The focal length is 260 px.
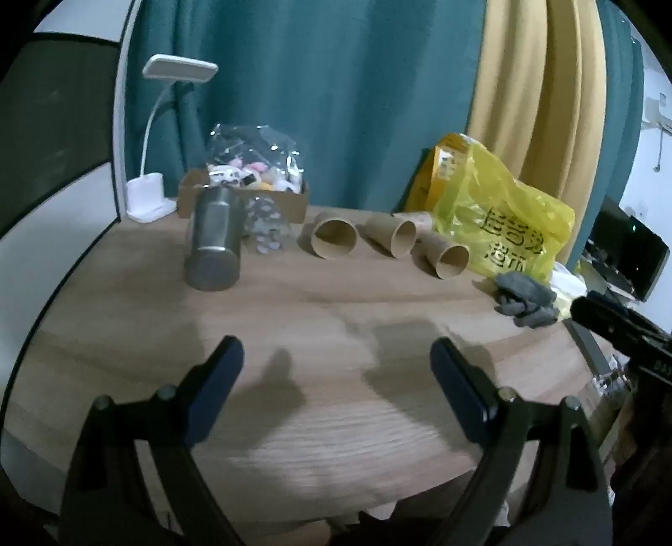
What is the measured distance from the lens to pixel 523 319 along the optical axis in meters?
0.348

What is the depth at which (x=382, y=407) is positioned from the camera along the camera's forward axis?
0.218m

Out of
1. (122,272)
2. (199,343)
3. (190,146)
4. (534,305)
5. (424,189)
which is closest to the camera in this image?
(199,343)

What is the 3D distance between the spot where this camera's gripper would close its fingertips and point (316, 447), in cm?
12.0

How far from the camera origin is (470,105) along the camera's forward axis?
52.7cm

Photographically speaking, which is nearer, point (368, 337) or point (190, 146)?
point (368, 337)

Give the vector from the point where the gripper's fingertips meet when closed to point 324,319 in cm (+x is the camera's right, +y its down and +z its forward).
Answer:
(-1.1, 2.4, 17.4)

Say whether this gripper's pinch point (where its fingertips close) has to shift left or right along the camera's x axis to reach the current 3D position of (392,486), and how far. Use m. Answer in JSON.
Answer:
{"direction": "right", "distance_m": 0.048}

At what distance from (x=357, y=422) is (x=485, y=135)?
76.6 centimetres

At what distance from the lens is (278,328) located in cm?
27.8

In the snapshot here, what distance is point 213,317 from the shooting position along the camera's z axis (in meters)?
0.268

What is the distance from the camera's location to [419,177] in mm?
583

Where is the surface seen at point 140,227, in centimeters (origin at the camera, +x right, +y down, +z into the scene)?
(-37.1, -8.2, 38.6)

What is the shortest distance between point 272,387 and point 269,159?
43.4cm

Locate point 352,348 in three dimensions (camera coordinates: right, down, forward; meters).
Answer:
(0.020, 0.086, 0.275)

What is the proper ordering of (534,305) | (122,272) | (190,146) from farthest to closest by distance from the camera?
(190,146) > (534,305) > (122,272)

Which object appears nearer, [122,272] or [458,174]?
[122,272]

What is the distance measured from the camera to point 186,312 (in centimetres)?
26.3

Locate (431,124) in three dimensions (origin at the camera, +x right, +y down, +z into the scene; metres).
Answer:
(0.240, -0.357, 0.528)

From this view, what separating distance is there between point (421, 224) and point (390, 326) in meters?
0.273

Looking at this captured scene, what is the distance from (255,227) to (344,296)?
17.1 centimetres

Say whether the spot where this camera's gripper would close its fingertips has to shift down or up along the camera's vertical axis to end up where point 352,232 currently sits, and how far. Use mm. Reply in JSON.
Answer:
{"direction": "up", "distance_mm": 95}

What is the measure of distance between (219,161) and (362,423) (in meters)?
0.490

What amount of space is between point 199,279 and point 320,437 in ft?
0.729

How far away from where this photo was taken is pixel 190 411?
6.4 centimetres

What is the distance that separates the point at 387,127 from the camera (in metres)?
0.522

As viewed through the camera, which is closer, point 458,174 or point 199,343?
point 199,343
